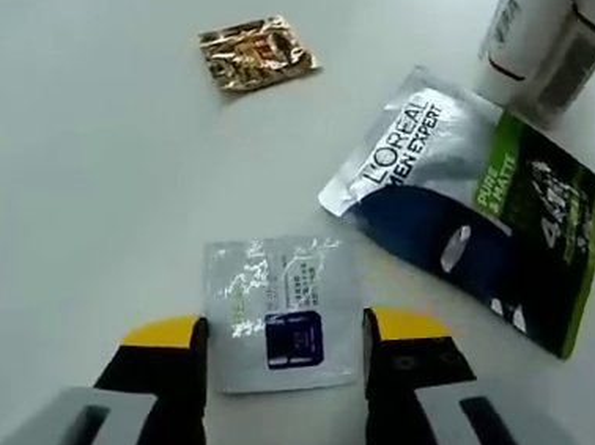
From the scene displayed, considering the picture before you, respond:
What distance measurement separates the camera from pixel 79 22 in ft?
0.701

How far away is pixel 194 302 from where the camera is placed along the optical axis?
132 mm

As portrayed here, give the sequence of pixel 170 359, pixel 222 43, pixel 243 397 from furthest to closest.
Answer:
pixel 222 43 → pixel 243 397 → pixel 170 359

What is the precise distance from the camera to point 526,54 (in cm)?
12.7

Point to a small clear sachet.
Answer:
(279,312)

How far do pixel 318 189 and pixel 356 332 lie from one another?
0.066 metres

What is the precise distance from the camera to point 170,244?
142mm

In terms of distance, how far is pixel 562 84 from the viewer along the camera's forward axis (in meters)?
0.133

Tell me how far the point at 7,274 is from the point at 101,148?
9.4cm

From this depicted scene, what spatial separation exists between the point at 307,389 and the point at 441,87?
0.583 feet

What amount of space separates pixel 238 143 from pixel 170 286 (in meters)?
0.078

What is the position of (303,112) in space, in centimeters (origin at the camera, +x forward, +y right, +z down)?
(17.0, 0.3, -5.8)

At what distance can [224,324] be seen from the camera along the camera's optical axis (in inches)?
5.10

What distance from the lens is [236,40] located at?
192 millimetres

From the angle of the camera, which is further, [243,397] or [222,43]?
[222,43]

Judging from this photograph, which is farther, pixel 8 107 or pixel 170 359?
pixel 8 107

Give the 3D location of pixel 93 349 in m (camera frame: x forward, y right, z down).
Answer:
(0.121, -0.088, 0.062)

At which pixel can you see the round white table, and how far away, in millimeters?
(54, 99), 176 millimeters

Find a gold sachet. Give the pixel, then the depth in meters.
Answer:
(257,52), 0.187 meters

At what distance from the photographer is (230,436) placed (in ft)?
0.366
